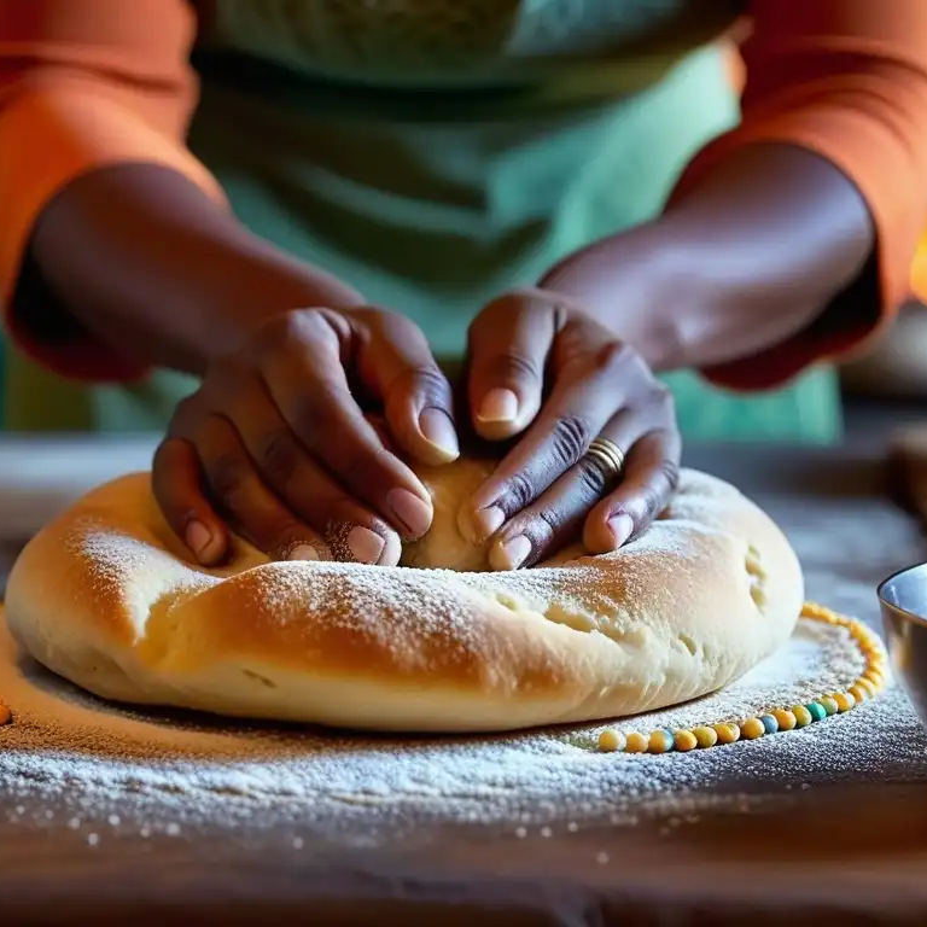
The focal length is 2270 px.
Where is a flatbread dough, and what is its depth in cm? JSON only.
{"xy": [407, 616], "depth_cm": 76.5}
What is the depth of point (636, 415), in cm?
87.9
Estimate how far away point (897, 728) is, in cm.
79.3
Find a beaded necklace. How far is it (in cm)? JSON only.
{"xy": [611, 735], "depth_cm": 77.4}
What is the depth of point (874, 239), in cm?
108.9
